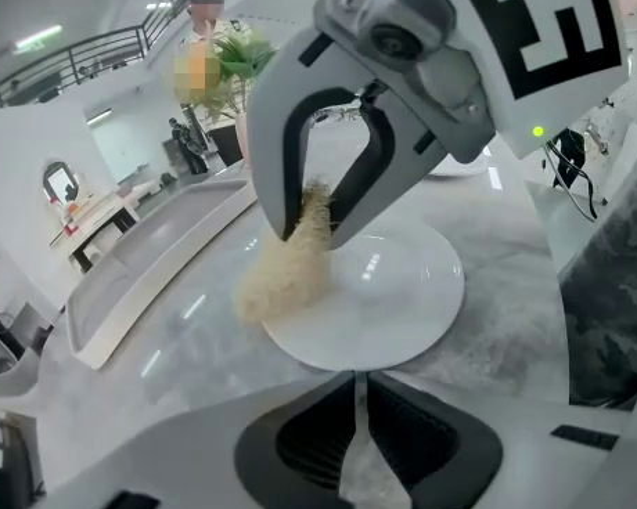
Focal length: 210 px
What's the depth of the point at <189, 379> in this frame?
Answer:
5.1in
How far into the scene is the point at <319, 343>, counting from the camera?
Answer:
4.8in
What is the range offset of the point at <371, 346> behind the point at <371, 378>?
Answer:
1.5in
